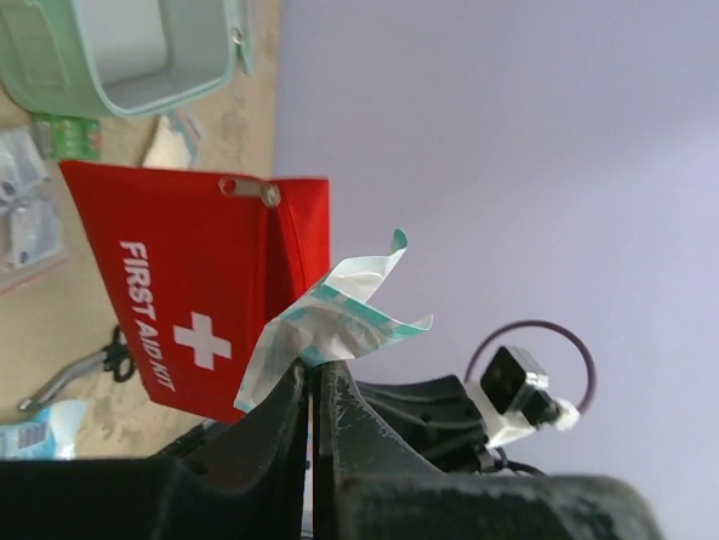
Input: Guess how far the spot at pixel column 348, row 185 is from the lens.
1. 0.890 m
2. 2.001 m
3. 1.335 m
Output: 1. 0.890 m
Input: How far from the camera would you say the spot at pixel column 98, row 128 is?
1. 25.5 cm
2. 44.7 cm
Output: 2. 44.7 cm
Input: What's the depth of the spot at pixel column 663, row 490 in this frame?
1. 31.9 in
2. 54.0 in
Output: 1. 31.9 in
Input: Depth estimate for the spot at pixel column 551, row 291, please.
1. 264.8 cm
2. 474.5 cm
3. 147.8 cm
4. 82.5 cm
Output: 4. 82.5 cm
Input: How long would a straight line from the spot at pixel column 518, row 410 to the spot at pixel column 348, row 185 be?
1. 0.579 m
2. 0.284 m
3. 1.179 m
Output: 1. 0.579 m
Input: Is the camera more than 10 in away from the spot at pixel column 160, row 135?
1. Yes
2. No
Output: 1. Yes
